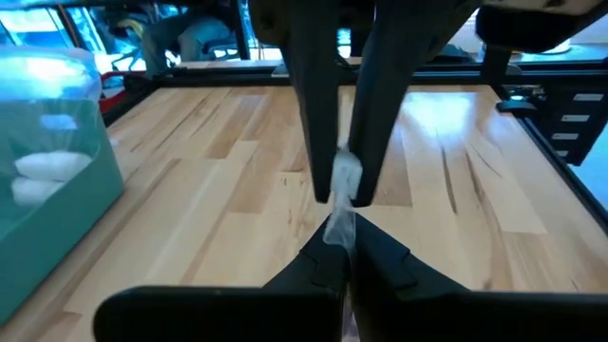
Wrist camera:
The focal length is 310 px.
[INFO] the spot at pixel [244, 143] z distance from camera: 49.6 centimetres
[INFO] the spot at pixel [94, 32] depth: 308.5 centimetres
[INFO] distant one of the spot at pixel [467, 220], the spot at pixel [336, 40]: the spot at pixel [467, 220]
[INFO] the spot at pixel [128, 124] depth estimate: 58.1 centimetres
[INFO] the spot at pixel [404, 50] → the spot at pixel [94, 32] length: 396.0 centimetres
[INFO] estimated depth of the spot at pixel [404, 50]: 9.0 centimetres
